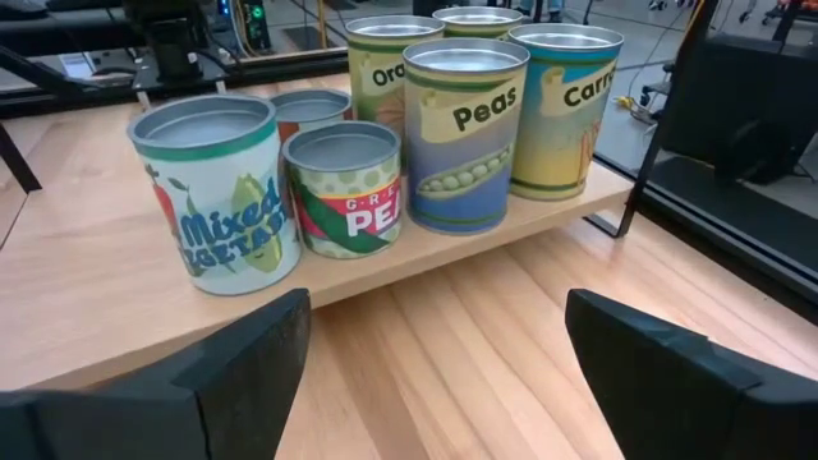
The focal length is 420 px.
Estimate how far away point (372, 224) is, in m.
0.231
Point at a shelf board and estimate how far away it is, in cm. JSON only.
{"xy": [106, 308], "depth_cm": 21.1}
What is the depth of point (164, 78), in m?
0.607
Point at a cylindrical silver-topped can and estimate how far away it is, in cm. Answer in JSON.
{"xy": [225, 228], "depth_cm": 19.3}
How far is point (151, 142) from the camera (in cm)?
17.1
